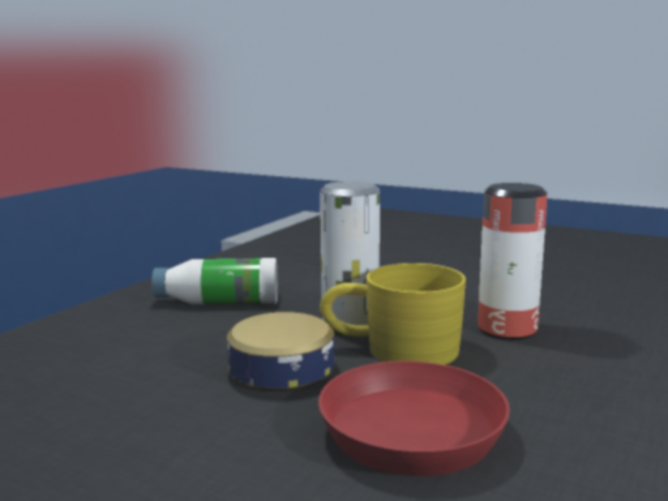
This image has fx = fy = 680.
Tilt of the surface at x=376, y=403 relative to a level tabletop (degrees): 0 degrees
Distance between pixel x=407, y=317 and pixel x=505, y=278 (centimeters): 11 cm
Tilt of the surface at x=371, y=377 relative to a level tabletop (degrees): 68 degrees
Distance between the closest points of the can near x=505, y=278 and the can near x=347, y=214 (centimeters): 9 cm
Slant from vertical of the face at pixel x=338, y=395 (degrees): 24 degrees
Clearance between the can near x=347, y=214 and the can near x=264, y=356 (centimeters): 4 cm
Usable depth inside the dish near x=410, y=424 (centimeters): 2 cm
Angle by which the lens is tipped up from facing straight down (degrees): 75 degrees
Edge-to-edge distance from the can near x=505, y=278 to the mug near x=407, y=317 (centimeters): 3 cm
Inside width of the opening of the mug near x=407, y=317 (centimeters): 8 cm
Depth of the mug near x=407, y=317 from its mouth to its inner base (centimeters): 6 cm
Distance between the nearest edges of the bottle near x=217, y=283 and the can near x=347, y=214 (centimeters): 6 cm
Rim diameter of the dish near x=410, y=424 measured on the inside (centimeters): 12 cm
